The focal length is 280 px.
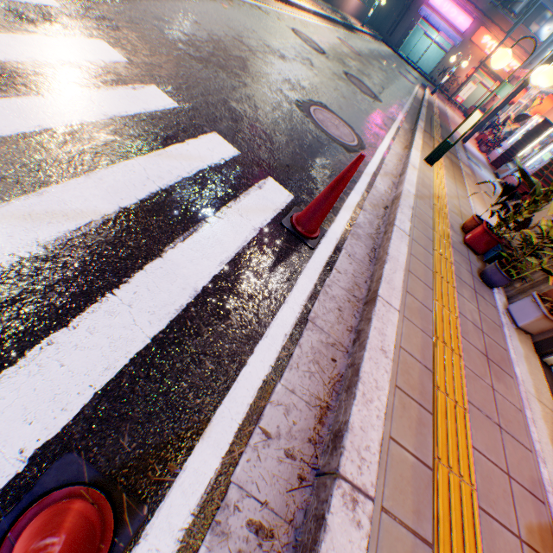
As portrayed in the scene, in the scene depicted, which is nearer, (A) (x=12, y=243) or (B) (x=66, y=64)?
(A) (x=12, y=243)

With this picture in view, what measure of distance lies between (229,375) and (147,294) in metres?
0.65

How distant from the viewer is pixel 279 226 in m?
2.52

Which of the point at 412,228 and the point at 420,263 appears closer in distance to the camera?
the point at 420,263

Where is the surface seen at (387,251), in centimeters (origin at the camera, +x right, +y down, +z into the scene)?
(114, -25, 283)

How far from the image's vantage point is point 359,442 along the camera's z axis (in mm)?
1453

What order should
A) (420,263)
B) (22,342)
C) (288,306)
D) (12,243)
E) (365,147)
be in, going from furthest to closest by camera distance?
(365,147) > (420,263) > (288,306) > (12,243) > (22,342)

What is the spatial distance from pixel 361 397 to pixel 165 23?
519 centimetres

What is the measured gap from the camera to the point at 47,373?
3.82 ft

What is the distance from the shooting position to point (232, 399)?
1474mm

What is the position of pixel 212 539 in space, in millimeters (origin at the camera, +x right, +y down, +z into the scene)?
(-261, 1065, 1119)

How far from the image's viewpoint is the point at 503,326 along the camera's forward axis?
3186 millimetres

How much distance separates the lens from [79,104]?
2.15m

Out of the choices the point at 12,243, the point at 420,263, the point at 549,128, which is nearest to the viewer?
the point at 12,243

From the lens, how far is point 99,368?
1.26 metres

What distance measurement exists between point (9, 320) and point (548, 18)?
1628 inches

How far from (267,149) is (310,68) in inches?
193

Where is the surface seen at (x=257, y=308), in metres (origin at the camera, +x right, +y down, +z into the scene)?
(-0.13, 0.22, 1.89)

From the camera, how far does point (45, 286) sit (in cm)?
134

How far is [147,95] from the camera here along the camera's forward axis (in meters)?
2.66

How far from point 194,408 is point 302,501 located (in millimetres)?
693

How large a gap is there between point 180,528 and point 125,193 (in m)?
1.87

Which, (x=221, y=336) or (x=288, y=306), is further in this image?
(x=288, y=306)
